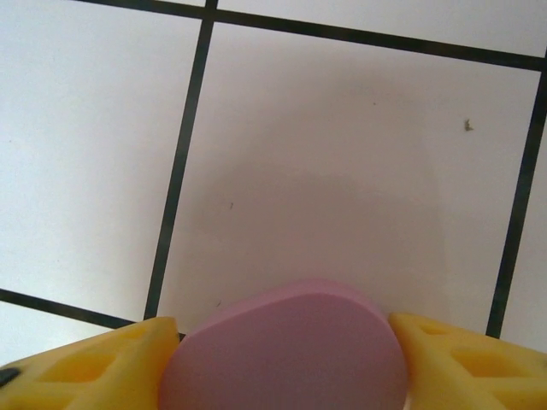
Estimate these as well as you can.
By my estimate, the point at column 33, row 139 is 0.11 m from the camera.
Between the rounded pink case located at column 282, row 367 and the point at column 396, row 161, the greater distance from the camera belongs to the point at column 396, row 161.
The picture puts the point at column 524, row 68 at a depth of 0.09 m.
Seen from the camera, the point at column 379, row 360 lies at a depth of 0.08 m.
